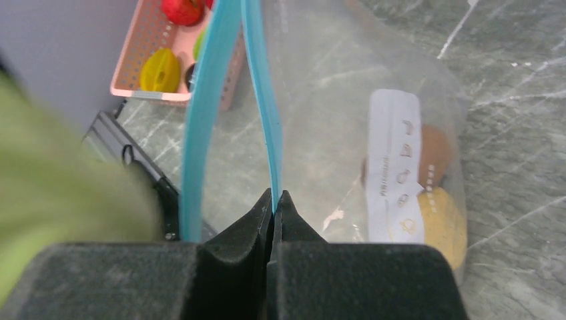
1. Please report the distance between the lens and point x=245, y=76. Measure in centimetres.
45.9
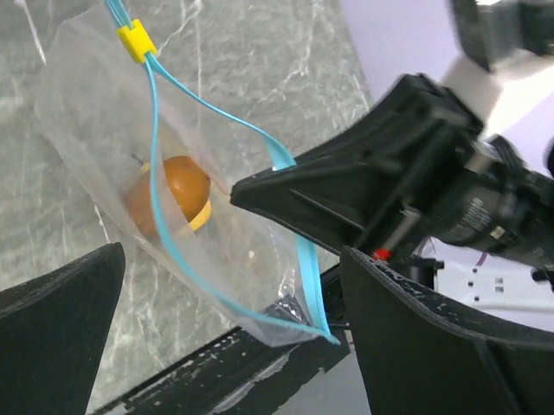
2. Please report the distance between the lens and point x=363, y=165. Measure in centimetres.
19.8
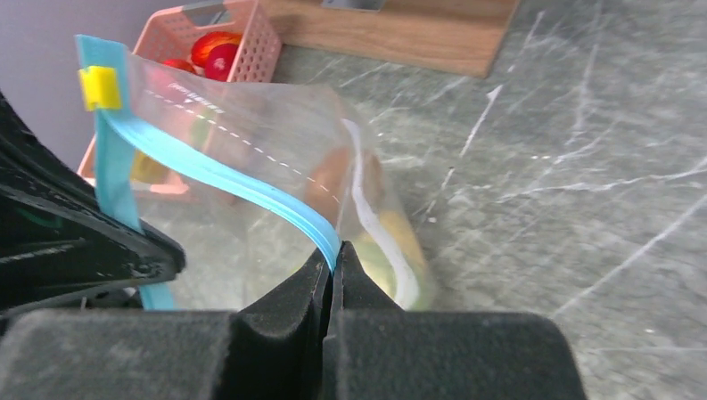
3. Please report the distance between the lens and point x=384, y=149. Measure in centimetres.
45.9
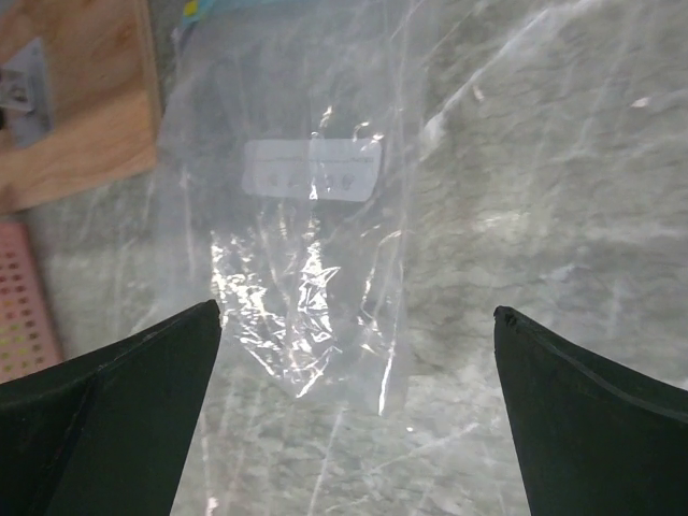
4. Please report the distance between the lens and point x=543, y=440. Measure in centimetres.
10.2
